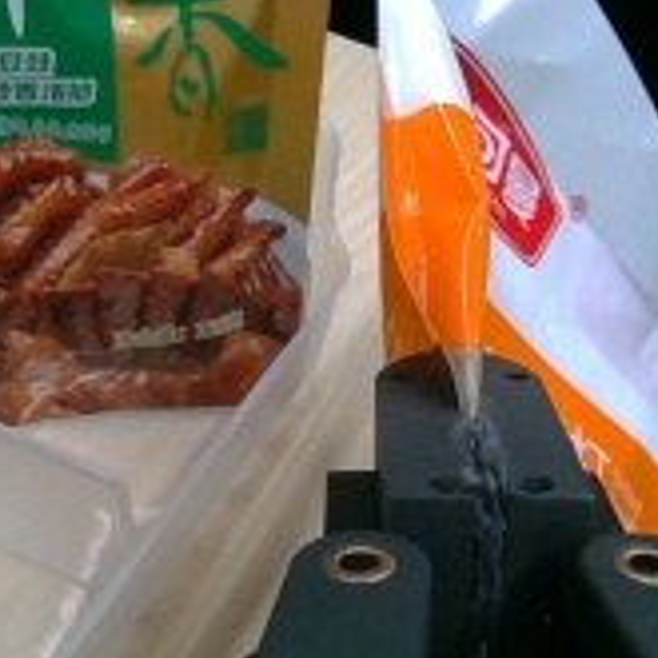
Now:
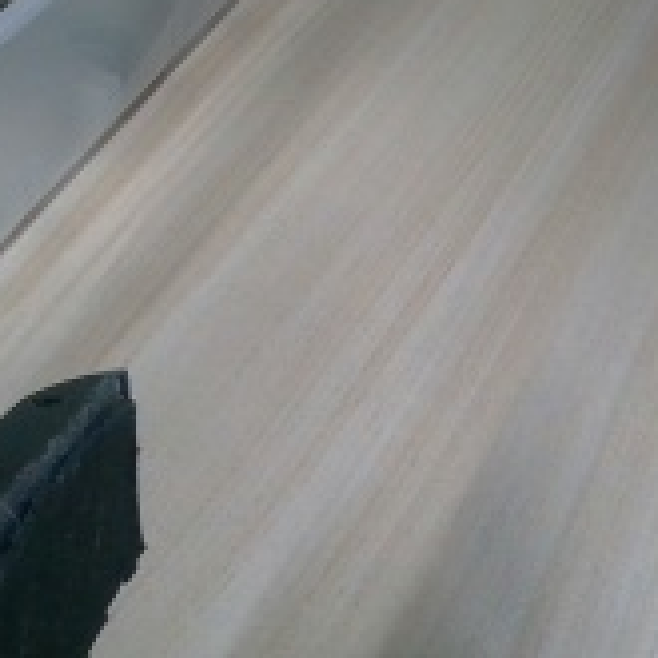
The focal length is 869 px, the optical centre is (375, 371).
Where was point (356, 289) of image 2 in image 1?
out of view
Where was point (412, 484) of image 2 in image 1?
out of view
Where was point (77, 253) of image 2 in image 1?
out of view
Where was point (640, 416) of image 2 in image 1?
out of view
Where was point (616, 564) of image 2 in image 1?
out of view
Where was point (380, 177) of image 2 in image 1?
out of view
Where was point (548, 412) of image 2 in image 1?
out of view
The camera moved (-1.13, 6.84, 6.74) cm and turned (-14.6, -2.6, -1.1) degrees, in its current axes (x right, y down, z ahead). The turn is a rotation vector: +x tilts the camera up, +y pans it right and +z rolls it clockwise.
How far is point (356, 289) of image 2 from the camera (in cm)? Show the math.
Match in image 1: out of view, so can't triangulate
Estimated depth: about 17.5 cm
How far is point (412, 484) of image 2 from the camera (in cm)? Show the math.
Match in image 1: out of view, so can't triangulate
Estimated depth: about 15.5 cm
